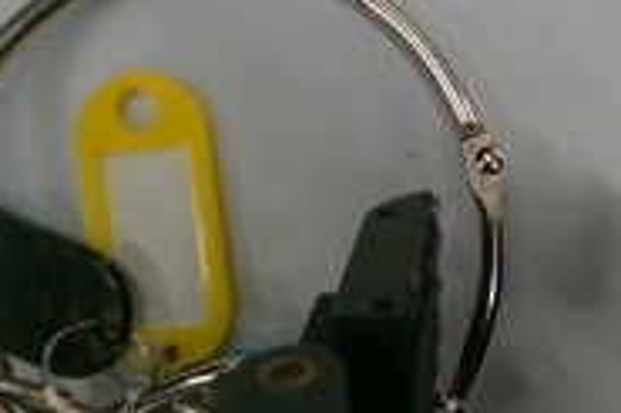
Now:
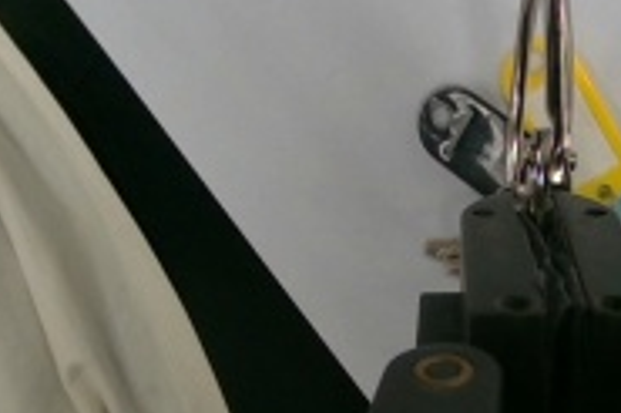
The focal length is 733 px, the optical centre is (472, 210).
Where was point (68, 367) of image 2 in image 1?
out of view
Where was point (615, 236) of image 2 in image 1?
on the gripper
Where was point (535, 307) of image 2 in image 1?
on the gripper
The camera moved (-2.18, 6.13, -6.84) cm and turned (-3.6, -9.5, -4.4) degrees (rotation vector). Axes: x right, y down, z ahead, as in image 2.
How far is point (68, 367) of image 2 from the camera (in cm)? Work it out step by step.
In image 1: out of view, so can't triangulate
Depth ≈ 30.4 cm
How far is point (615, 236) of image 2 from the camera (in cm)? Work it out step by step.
In image 1: it moves with the camera, so can't triangulate
Depth ≈ 10.1 cm
